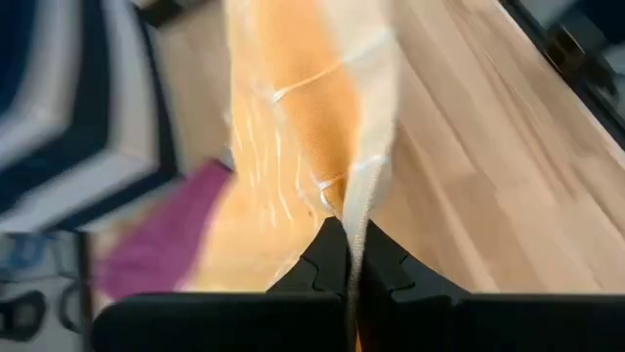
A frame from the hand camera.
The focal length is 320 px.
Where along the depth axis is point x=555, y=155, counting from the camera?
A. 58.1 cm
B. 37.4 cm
B. 37.4 cm
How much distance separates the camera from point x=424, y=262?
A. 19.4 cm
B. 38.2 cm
B. 38.2 cm
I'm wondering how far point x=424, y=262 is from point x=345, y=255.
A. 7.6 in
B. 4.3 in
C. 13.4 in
C. 13.4 in
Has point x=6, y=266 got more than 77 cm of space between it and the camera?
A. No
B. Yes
B. Yes
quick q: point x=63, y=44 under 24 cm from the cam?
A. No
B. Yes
A. No
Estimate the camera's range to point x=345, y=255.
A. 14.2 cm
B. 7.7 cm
B. 7.7 cm
